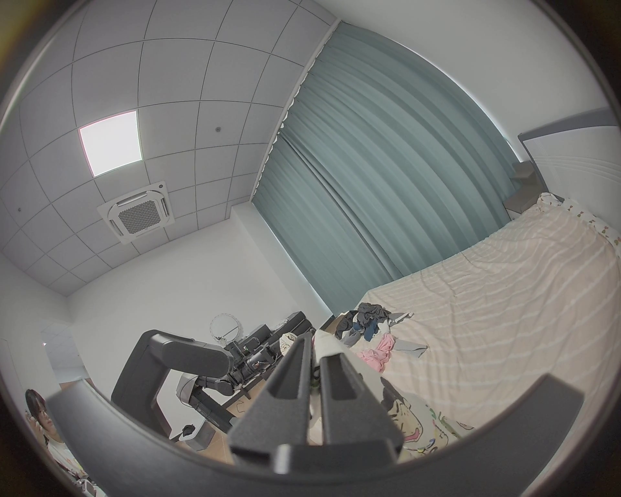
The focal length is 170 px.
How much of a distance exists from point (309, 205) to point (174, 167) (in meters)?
1.852

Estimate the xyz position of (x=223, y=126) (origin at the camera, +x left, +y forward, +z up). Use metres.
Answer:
(1.026, 1.560, 1.435)

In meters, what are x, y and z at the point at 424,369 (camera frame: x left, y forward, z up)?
(-0.465, 0.505, -0.492)

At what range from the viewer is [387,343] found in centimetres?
79.5

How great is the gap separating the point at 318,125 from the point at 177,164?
1.761 metres

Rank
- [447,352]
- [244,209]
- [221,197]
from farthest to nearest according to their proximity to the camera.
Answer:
1. [244,209]
2. [221,197]
3. [447,352]

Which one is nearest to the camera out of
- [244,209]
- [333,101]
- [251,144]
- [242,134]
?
[333,101]

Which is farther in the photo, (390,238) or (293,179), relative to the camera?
(293,179)

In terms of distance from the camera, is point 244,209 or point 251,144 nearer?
point 251,144

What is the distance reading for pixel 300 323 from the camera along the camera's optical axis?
9.070 ft

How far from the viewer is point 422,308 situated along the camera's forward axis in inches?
35.31

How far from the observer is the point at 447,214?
48.93 inches

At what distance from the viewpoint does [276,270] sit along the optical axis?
9.740 ft

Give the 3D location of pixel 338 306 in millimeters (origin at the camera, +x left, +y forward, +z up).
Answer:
(-500, 2881, -1035)

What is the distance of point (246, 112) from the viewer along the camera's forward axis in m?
1.599

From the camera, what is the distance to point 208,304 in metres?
2.478

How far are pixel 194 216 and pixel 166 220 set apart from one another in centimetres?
52.1

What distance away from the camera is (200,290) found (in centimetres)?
250.8

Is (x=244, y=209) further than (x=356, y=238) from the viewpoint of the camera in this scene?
Yes

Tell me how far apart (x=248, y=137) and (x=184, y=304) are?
9.054 ft

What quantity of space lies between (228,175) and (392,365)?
2.935m

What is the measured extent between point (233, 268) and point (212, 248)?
563mm

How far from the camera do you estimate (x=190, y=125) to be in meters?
1.283
